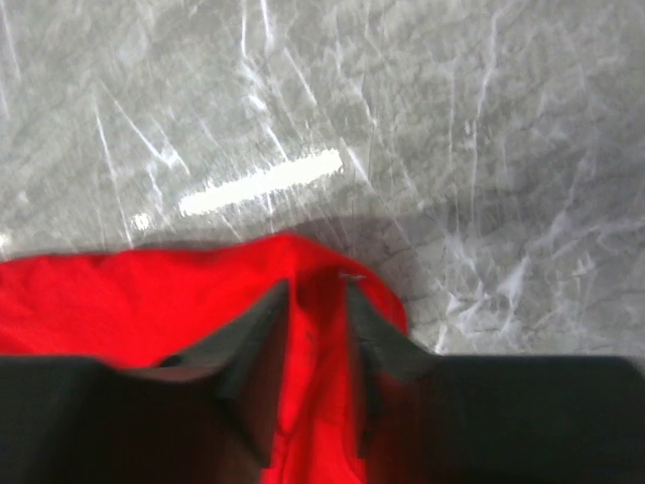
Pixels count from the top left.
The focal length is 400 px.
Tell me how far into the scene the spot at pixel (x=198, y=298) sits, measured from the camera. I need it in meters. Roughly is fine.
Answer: 0.21 metres.
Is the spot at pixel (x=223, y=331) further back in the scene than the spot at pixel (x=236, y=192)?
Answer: No.
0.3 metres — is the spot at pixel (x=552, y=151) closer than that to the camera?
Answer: Yes.
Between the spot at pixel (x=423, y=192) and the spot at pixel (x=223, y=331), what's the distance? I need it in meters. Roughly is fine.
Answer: 0.10 metres.
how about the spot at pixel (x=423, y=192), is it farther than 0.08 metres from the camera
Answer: Yes.
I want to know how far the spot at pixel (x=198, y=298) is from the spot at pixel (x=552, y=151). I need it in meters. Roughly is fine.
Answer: 0.18 metres.
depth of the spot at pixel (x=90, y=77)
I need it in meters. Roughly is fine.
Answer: 0.20 metres.
